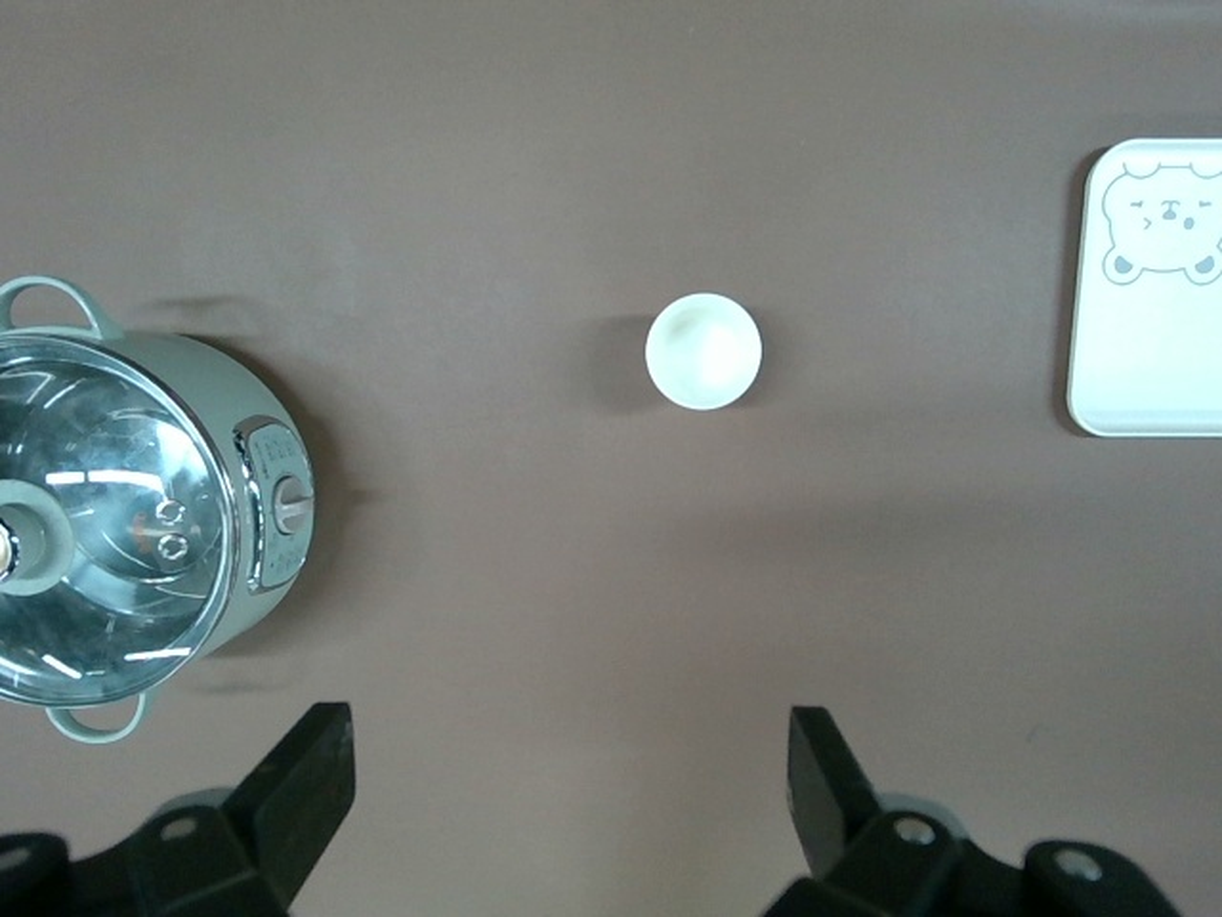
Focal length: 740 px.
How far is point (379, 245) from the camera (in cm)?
56.8
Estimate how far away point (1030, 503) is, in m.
0.591
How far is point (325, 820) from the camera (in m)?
0.140
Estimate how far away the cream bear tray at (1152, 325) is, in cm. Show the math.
Physical span: about 22.3 cm
Edges: (1137, 140), (1137, 438)
Apparent span = 438 - 140 = 298 px
Distance = focal length * physical span / apparent span = 740 * 22.3 / 298 = 55.4 cm
